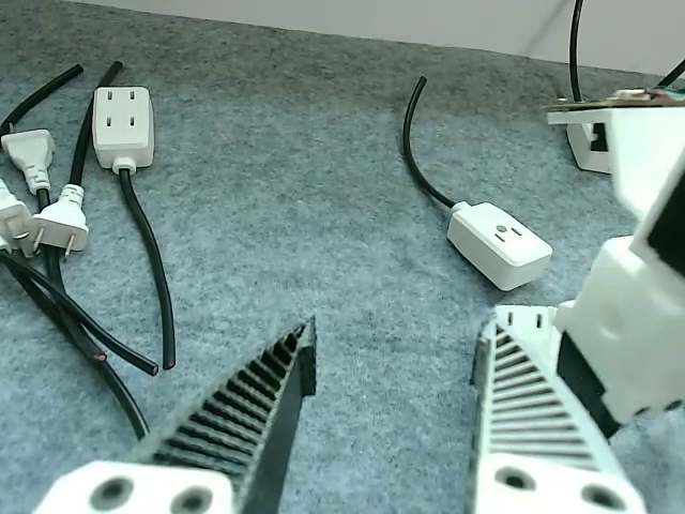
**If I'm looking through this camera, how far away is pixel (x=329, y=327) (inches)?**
Around 8.8 inches.

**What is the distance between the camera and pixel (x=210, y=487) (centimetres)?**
7.3 centimetres from the camera.

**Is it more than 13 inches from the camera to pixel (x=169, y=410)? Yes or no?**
No.

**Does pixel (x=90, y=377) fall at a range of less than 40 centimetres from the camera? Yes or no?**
Yes.

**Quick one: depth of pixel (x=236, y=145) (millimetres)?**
Roughly 298 millimetres from the viewpoint.

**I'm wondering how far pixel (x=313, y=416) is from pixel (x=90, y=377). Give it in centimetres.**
Looks like 9.0 centimetres.

